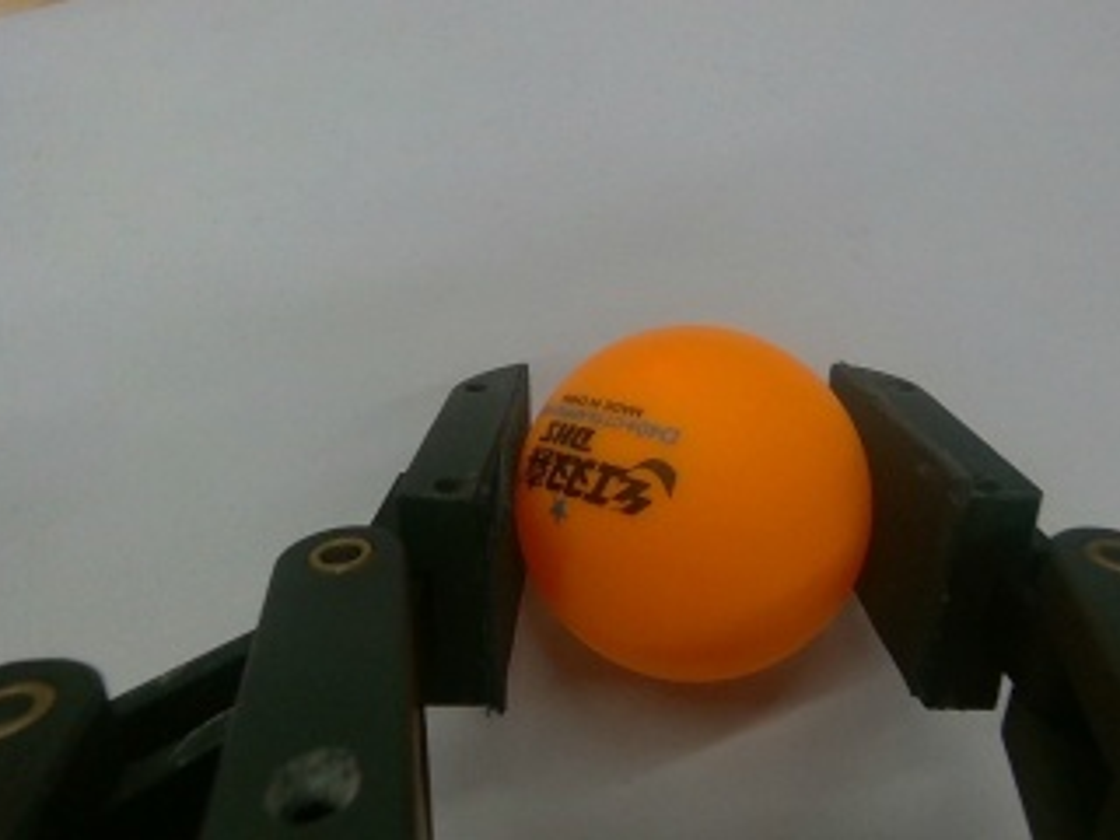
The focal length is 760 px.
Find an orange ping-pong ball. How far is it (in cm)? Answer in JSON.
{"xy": [694, 509], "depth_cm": 6.3}
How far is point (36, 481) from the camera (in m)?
0.114
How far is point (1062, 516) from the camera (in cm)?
10.9
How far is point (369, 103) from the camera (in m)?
0.154
